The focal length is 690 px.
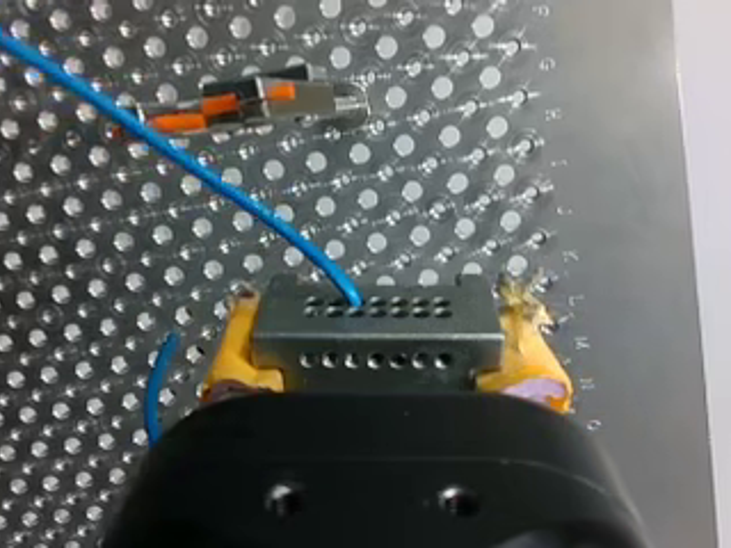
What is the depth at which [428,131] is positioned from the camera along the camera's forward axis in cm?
31.5

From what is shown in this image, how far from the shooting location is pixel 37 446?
0.374 metres

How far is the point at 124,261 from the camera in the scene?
1.106ft

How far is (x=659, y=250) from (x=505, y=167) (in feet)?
0.265

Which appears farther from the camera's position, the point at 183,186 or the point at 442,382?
the point at 183,186

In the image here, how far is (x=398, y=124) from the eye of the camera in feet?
1.031

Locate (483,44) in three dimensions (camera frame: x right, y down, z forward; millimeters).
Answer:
(53, -102, 310)

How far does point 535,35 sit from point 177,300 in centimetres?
20.7

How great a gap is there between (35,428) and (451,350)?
322mm

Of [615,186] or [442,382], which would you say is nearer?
[442,382]

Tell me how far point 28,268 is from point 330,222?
0.153 m

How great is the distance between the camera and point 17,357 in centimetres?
35.9

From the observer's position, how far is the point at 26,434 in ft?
1.215

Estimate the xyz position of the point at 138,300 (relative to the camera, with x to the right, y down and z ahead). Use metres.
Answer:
(-0.112, 0.013, 0.341)

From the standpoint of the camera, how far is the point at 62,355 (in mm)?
358

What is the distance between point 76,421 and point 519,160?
0.858 ft

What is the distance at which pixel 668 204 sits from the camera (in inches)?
12.31

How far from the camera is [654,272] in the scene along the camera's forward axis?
0.320 metres

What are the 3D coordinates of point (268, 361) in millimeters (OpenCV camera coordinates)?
(-17, 15, 120)

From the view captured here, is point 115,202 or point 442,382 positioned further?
point 115,202

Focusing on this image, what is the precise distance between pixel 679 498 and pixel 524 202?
17.2cm
